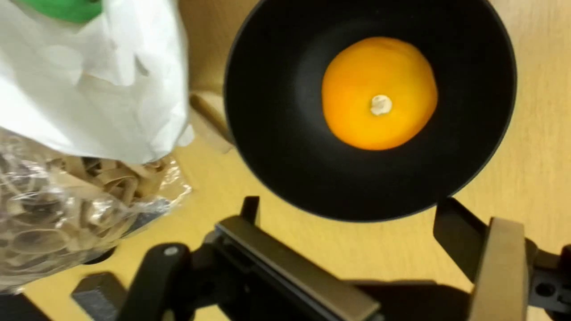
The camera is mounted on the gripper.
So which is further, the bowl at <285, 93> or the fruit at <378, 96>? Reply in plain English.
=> It's the bowl.
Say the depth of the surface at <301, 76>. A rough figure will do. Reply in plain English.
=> Around 26 cm.
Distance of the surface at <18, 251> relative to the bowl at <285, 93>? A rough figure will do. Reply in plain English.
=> About 28 cm, straight-line.
